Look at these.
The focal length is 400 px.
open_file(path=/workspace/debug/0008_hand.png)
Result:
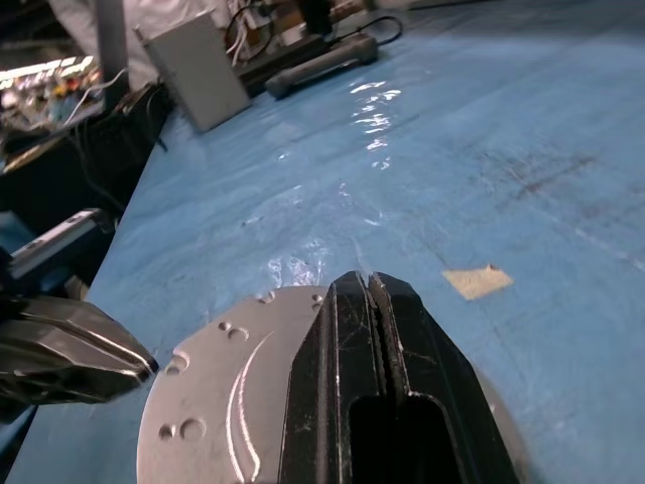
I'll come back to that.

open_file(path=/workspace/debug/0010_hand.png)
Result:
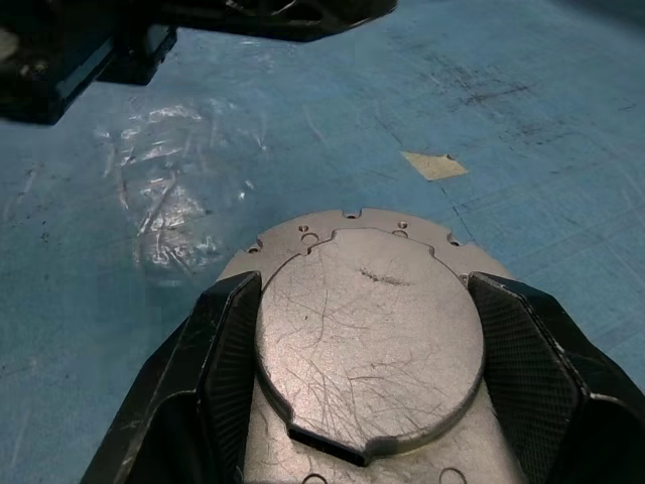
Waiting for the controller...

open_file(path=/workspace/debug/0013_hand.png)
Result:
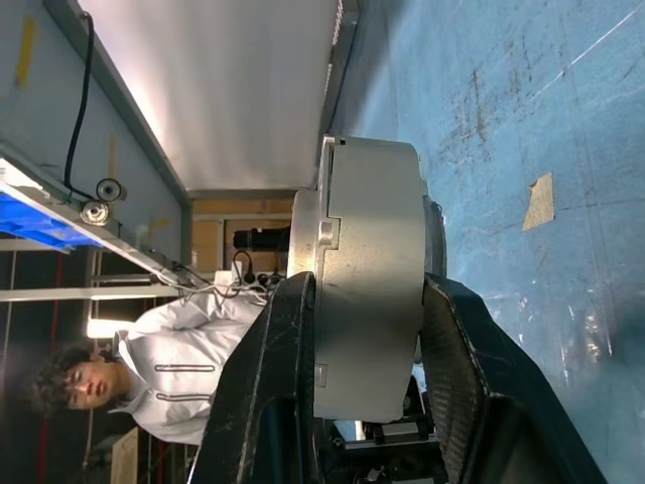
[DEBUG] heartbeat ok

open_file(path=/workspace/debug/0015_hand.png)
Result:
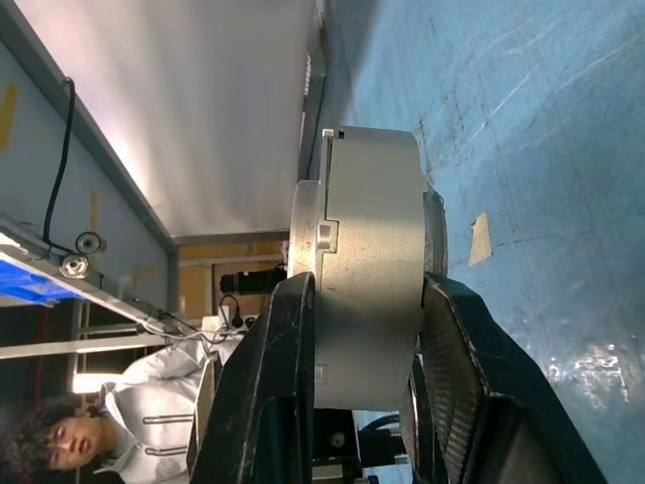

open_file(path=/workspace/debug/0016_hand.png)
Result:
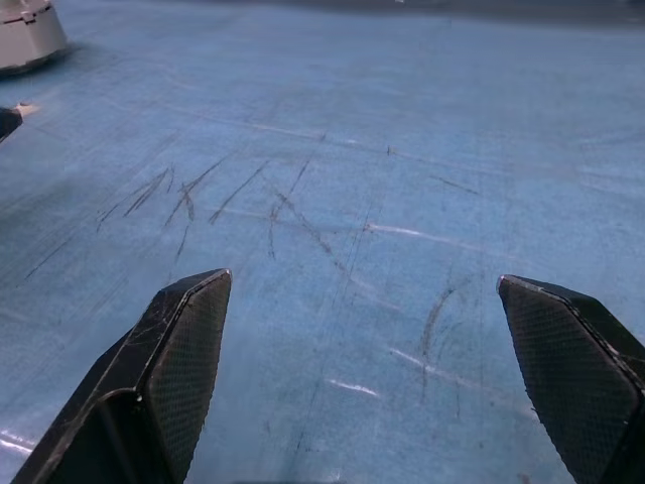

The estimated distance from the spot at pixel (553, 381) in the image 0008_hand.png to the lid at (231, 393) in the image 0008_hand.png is 4.7 in.
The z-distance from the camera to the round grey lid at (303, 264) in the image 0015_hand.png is 4.0 in.
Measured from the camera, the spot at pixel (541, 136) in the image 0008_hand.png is 11.2 in away.
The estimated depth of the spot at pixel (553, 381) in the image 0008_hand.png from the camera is 5.8 in.
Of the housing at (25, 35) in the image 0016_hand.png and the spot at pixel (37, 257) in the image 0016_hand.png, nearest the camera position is the spot at pixel (37, 257) in the image 0016_hand.png.
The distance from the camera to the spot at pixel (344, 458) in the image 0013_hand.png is 7.9 in.
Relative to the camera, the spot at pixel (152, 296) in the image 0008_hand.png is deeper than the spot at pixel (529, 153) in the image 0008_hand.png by 1.7 in.
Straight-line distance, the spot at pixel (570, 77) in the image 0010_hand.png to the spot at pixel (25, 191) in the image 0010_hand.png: 13.7 in.
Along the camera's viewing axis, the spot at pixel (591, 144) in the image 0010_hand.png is 9.0 in out.
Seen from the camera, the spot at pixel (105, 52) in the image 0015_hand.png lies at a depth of 25.7 in.
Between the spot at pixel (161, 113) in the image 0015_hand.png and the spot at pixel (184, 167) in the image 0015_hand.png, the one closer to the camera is the spot at pixel (161, 113) in the image 0015_hand.png.
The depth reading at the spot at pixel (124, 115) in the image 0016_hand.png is 9.6 in.
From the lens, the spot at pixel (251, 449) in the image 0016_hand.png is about 4.0 in away.
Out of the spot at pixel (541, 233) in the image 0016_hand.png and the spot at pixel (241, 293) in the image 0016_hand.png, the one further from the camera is the spot at pixel (541, 233) in the image 0016_hand.png.
